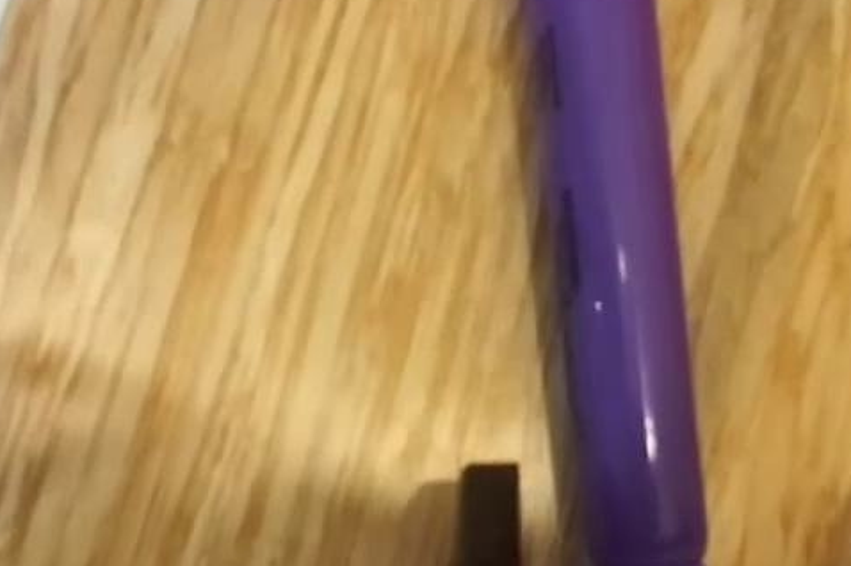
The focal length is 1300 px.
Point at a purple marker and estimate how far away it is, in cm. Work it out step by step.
Position in the image: (625, 282)
Endpoints: (556, 336), (685, 323)
Size in pixels = √((685 - 556)² + (336 - 323)²) = 130 px
Real size ≈ 1.8 cm
Depth = focal length × real size / size in pixels = 1300 × 1.8 / 130 = 18.0 cm
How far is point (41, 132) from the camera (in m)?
0.175
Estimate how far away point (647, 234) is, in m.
0.174
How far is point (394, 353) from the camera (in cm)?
18.2
